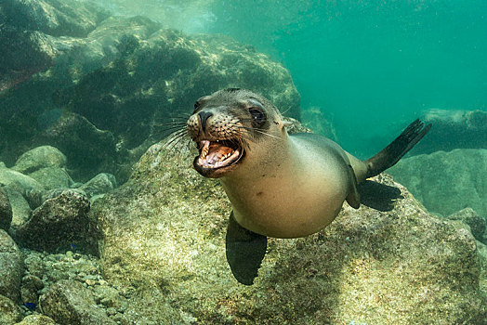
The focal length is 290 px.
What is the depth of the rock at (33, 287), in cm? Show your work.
Edge pixels: (31, 274), (31, 303)
Actual size ≈ 21.6 cm
Size in pixels = 303 - 274 = 29 px
Distance from the camera = focal length * actual size / size in pixels = 290 * 21.6 / 29 = 216.0 cm
